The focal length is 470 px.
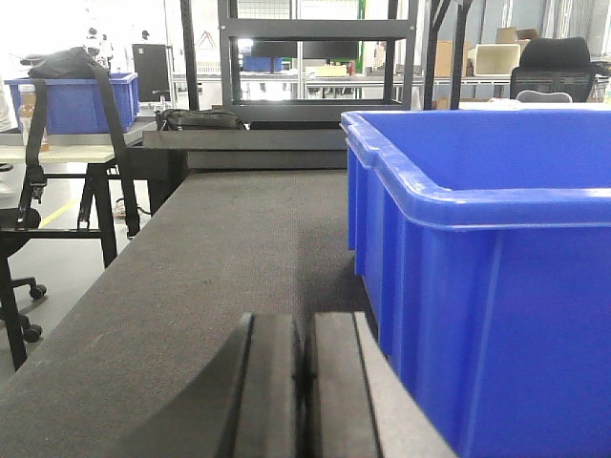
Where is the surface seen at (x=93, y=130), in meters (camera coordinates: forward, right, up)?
(1.425, -0.604, 0.235)

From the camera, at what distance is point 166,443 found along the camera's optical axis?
64 millimetres

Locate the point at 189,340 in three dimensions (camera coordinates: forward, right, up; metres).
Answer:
(0.411, -0.091, -0.115)

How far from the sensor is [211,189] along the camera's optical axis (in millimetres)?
896

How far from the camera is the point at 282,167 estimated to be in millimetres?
1007

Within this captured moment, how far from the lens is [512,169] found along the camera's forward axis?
55.4 centimetres

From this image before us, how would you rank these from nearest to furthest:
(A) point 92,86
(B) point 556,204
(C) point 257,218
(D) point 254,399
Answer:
(D) point 254,399, (B) point 556,204, (C) point 257,218, (A) point 92,86

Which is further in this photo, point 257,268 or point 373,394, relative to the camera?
point 257,268

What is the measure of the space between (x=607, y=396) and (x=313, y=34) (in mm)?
1470

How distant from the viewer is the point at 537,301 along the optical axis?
247 mm

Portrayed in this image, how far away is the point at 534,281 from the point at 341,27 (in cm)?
145.9

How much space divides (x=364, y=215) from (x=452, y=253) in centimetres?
21.1

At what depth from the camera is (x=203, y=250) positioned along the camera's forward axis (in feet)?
1.99

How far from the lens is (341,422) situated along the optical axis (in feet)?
0.23

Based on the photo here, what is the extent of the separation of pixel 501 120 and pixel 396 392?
0.53 m

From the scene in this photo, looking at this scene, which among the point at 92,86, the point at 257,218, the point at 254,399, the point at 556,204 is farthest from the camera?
the point at 92,86

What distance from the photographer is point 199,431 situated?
6.6 cm

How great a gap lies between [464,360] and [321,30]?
146.4 centimetres

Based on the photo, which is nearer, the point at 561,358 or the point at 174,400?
the point at 174,400

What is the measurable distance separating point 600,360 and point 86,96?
143.0 centimetres

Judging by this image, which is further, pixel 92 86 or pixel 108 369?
pixel 92 86

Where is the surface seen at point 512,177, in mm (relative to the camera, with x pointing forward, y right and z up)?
(557, 255, 36)

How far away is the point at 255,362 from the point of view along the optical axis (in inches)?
3.30
